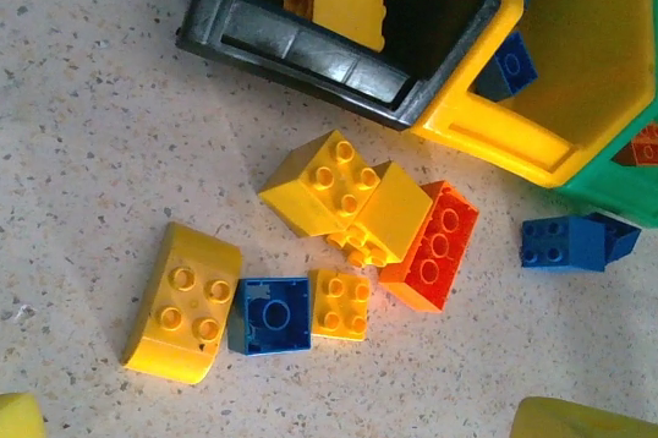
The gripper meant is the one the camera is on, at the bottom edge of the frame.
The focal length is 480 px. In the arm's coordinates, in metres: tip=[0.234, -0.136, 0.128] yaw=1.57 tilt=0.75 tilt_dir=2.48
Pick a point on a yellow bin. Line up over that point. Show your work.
Yellow bin: at (585, 26)
Spot straight below the gripper: (145, 357)
Error right in the picture ≈ 0.247 m
Error up in the picture ≈ 0.183 m
Picture right, in the arm's axes = (cos(yaw), sin(yaw)) = (cos(1.57), sin(1.57)) = (0.001, 1.000)
Picture up, in the arm's axes = (-sin(yaw), cos(yaw)) = (-1.000, 0.001)
Move = error right × picture right + error up × picture up = 0.247 × (0.001, 1.000) + 0.183 × (-1.000, 0.001) = (-0.183, 0.247) m
Goal = tip + move = (0.234, -0.136) + (-0.183, 0.247) = (0.051, 0.111) m
Distance to move = √((-0.183)² + 0.247²) = 0.307 m
Lined up already (within 0.02 m)? 0.307 ≥ 0.02, so no
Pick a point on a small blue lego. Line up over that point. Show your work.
Small blue lego: at (270, 312)
Spot straight below the gripper: (145, 357)
Error right in the picture ≈ 0.052 m
Error up in the picture ≈ 0.016 m
Picture right, in the arm's axes = (cos(yaw), sin(yaw)) = (cos(1.57), sin(1.57)) = (0.001, 1.000)
Picture up, in the arm's axes = (-sin(yaw), cos(yaw)) = (-1.000, 0.001)
Move = error right × picture right + error up × picture up = 0.052 × (0.001, 1.000) + 0.016 × (-1.000, 0.001) = (-0.016, 0.052) m
Goal = tip + move = (0.234, -0.136) + (-0.016, 0.052) = (0.218, -0.084) m
Distance to move = √((-0.016)² + 0.052²) = 0.054 m
Lined up already (within 0.02 m)? 0.054 ≥ 0.02, so no
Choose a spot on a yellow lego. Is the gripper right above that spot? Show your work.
Yellow lego: at (188, 294)
Spot straight below the gripper: (145, 357)
Error right in the picture ≈ 0.016 m
Error up in the picture ≈ 0.024 m
Picture right, in the arm's axes = (cos(yaw), sin(yaw)) = (cos(1.57), sin(1.57)) = (0.001, 1.000)
Picture up, in the arm's axes = (-sin(yaw), cos(yaw)) = (-1.000, 0.001)
Move = error right × picture right + error up × picture up = 0.016 × (0.001, 1.000) + 0.024 × (-1.000, 0.001) = (-0.024, 0.016) m
Goal = tip + move = (0.234, -0.136) + (-0.024, 0.016) = (0.210, -0.120) m
Distance to move = √((-0.024)² + 0.016²) = 0.029 m
Lined up (within 0.02 m)? 0.029 ≥ 0.02, so no
